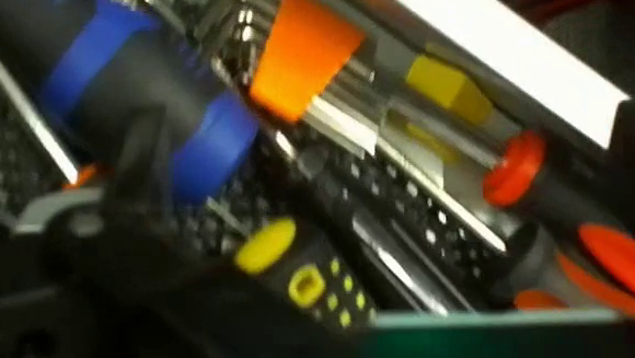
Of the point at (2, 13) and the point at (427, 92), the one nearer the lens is the point at (2, 13).
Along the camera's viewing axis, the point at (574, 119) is 279 millimeters out.
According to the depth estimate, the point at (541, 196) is 276 millimeters from the camera.
